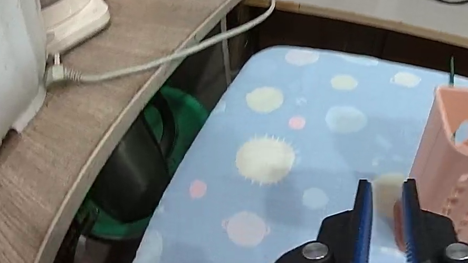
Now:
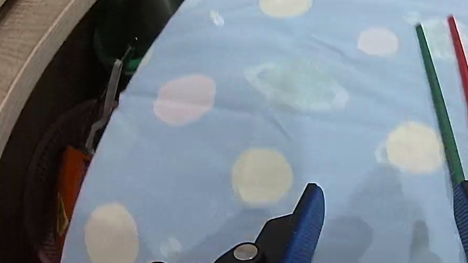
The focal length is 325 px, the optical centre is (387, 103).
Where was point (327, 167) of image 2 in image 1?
out of view
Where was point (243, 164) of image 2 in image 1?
out of view
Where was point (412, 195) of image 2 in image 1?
out of view
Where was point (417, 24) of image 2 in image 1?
out of view
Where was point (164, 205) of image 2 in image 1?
out of view
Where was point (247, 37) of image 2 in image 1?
out of view
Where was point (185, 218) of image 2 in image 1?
out of view
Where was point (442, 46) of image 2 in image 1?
out of view
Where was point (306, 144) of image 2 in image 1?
out of view
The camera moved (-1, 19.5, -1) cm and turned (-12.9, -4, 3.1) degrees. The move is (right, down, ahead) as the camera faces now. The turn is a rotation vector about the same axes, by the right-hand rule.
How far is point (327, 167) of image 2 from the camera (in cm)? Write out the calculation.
In image 1: out of view, so can't triangulate
Depth by eye ≈ 17.5 cm
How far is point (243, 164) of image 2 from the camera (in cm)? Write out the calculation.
In image 1: out of view, so can't triangulate
Depth by eye ≈ 16.9 cm
